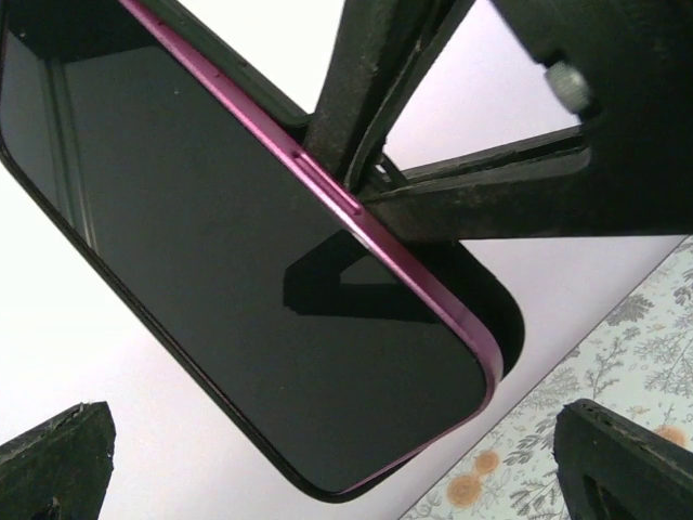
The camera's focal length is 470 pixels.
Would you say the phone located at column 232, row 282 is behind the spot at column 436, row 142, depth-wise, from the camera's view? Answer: no
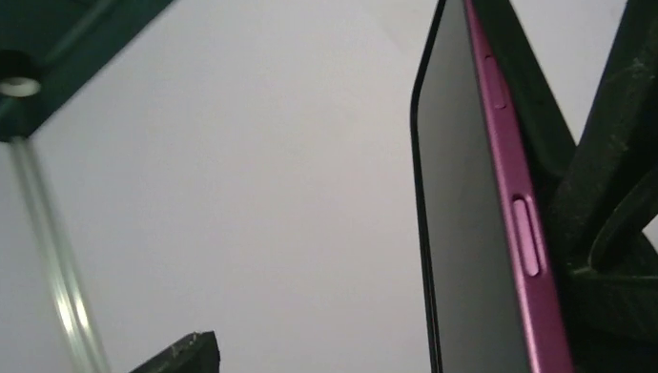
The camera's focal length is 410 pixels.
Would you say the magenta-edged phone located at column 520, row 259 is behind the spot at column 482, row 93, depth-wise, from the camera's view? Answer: no
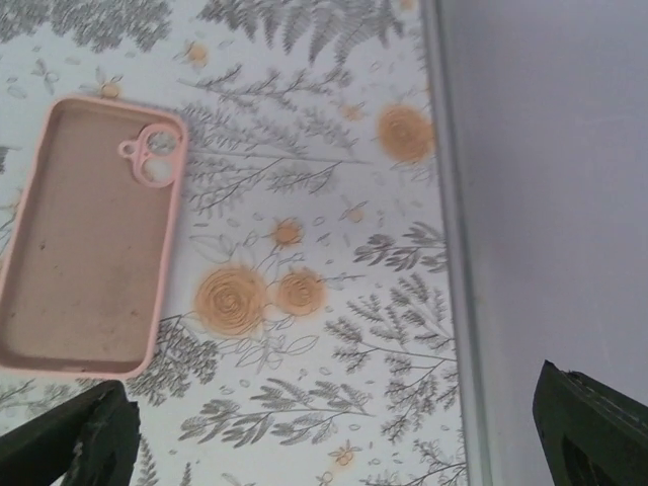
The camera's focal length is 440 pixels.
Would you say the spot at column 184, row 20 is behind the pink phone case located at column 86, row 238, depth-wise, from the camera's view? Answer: yes
